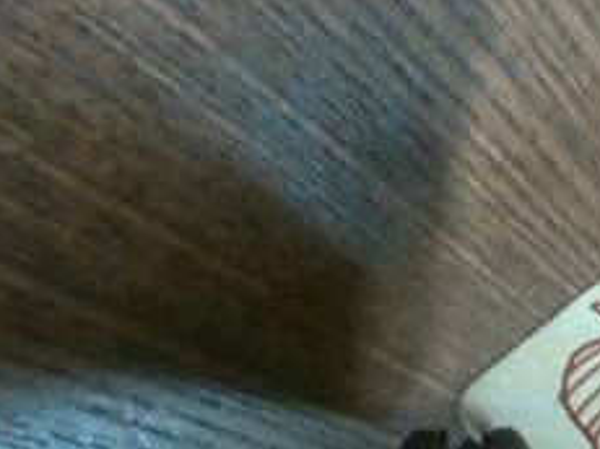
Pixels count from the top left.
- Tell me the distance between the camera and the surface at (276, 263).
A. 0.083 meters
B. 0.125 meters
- A
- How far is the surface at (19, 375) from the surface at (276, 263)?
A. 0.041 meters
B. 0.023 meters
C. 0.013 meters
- B
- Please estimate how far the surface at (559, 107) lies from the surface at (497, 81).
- 0.010 meters
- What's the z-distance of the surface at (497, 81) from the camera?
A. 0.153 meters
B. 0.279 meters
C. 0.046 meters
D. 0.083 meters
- D
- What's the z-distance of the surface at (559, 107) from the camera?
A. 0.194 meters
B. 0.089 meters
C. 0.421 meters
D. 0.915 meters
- B
